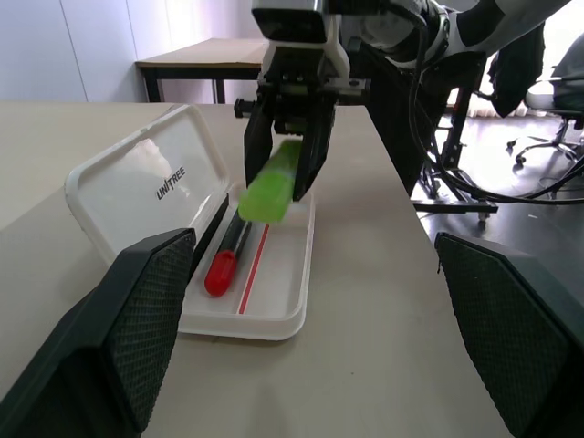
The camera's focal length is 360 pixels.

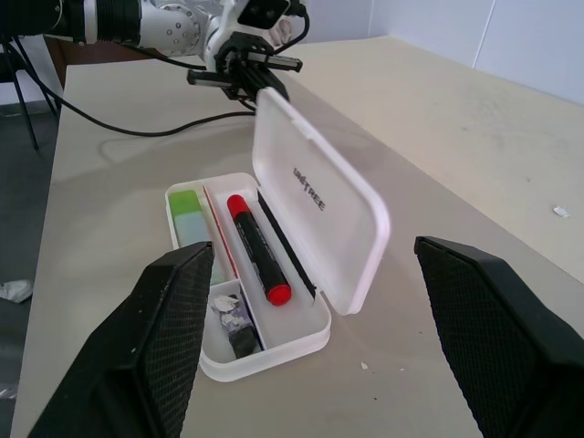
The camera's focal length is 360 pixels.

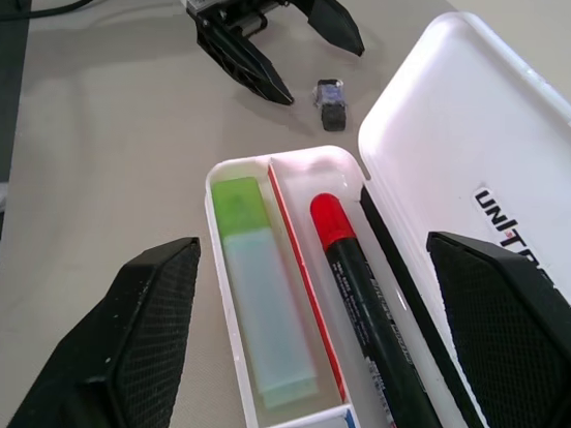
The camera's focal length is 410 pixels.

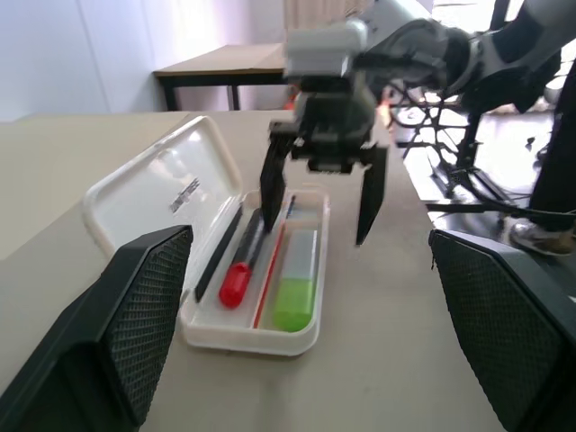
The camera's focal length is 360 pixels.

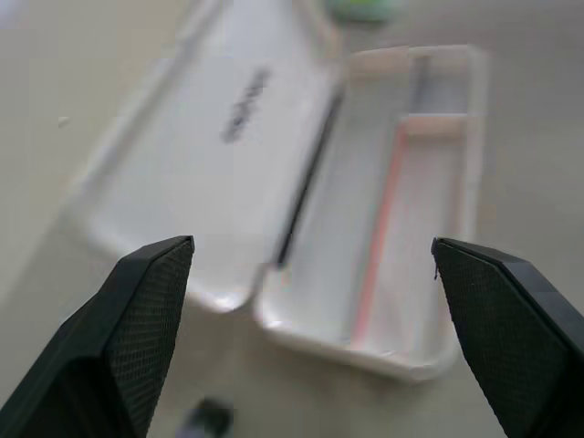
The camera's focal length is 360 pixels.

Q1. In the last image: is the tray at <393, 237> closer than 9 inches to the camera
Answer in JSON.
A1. {"estimate": true}

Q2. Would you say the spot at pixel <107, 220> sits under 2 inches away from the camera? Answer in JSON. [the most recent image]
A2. {"estimate": false}

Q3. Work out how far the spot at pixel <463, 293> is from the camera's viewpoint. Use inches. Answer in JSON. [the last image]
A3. {"estimate_in": 3.4}

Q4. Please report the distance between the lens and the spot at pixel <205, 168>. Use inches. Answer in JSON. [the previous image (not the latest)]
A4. {"estimate_in": 12.3}

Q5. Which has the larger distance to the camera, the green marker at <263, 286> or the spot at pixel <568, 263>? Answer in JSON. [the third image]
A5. {"estimate": "green marker at <263, 286>"}

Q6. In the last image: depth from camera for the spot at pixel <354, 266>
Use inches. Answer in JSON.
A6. {"estimate_in": 6.9}

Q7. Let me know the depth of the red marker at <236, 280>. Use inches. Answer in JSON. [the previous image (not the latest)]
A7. {"estimate_in": 9.7}

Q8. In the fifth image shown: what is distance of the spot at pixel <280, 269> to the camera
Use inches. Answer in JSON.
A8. {"estimate_in": 7.3}

